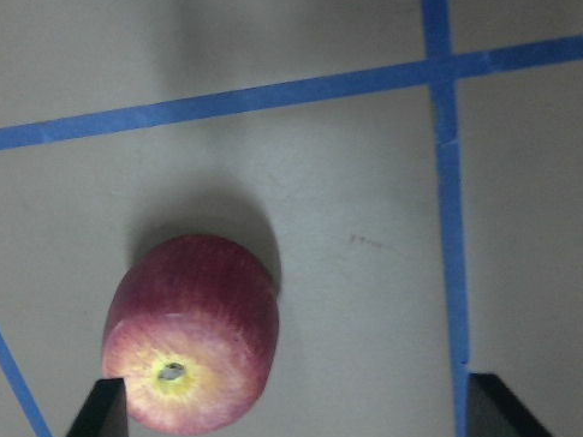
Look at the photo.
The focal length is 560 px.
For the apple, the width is 0.07 m.
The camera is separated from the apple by 0.21 m.
